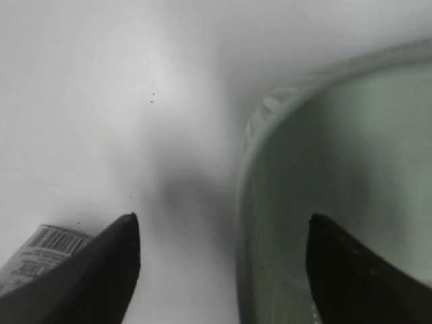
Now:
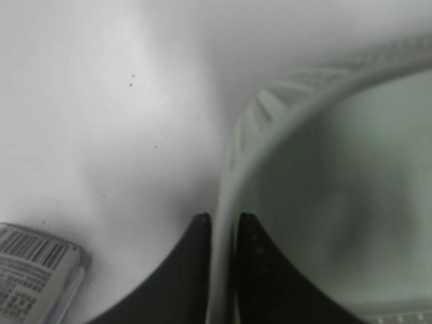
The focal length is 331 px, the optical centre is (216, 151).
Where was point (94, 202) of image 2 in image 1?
[122, 203]
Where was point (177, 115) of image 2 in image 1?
[191, 125]
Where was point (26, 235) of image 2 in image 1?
[64, 235]
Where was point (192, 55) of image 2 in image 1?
[202, 74]
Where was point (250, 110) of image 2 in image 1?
[253, 118]
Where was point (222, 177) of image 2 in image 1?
[231, 177]
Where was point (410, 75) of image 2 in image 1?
[389, 83]
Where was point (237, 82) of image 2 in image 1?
[241, 95]
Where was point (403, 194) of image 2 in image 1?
[392, 187]
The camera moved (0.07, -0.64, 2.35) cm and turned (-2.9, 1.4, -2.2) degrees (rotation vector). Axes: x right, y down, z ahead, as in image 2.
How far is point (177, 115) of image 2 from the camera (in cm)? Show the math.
In image 1: (191, 125)
Lens distortion: small
Corrected for the turn = (191, 125) rotated by (2.9, -1.4, 2.2) degrees = (184, 107)
Disparity in y = 107 − 115 = -8 px, too small to triangulate
Estimated depth ≈ 14.4 cm
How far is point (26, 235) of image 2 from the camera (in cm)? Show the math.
In image 1: (64, 235)
Lens distortion: small
Corrected for the turn = (64, 235) rotated by (2.9, -1.4, 2.2) degrees = (53, 212)
Disparity in x = 53 − 26 = 27 px
Pixels from centre = 53 − 216 = -163 px
Depth = (focal length × move right − pixels from centre × move ahead) ÷ disparity = (331 × 0.07 − (-163) × 2.35) ÷ 27 = (23.17 − (-383.05)) ÷ 27 = 406.22 ÷ 27 = 15.0 cm
